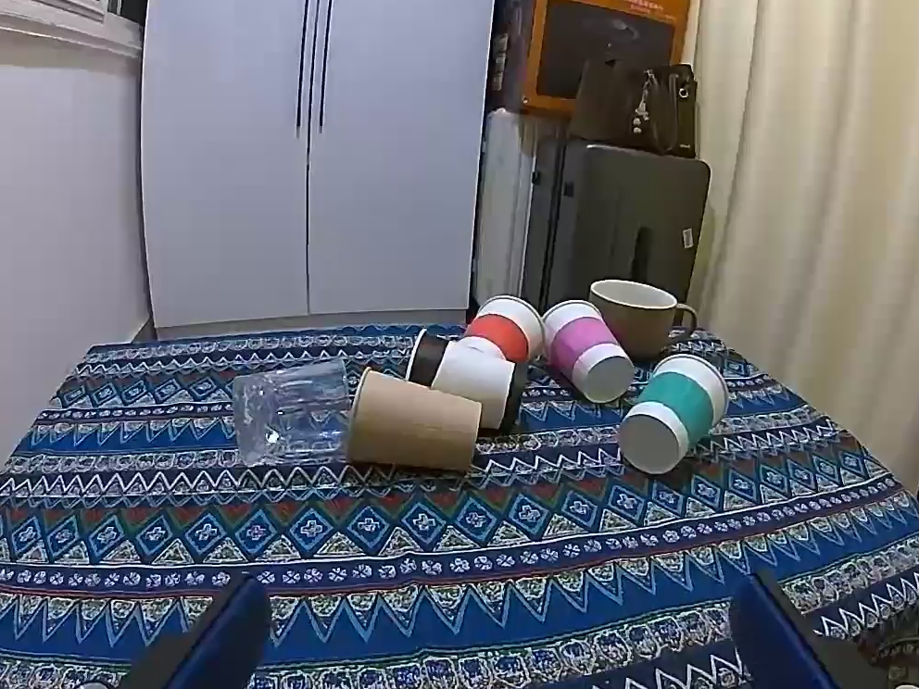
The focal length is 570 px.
<question>Which side of the brown paper cup @ x=416, y=431, left or right from the camera's view, can a gripper come in from sideways with no risk of bumping the handbag?
Options: right | left</question>
<answer>left</answer>
<question>Would 'it's to the right of the black-and-white cup @ x=472, y=377' be a correct hint for locating the grey mug in this photo?
Options: no | yes</question>
<answer>yes</answer>
<question>Panning a tight window horizontally from the handbag toward the brown paper cup @ x=416, y=431: is that a pan to the right or left?
Options: right | left</question>
<answer>left</answer>
<question>Claim one: the black-and-white cup @ x=472, y=377 sits left of the grey mug. Claim two: the black-and-white cup @ x=472, y=377 sits right of the grey mug. Which claim is true, the first claim or the second claim?
Options: the second claim | the first claim</question>
<answer>the first claim</answer>
